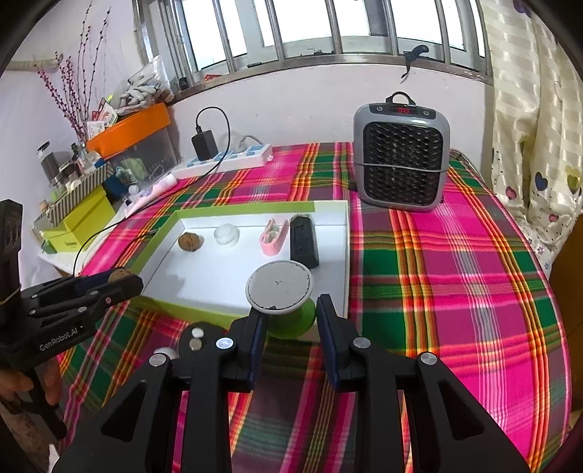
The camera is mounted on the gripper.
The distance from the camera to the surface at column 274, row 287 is 10.7 cm.
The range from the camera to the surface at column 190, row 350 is 15.3 cm.
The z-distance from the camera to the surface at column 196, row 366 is 6.4 cm.
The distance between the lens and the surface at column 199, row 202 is 37.8 cm.
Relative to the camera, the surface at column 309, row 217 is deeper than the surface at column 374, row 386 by 19.4 cm.
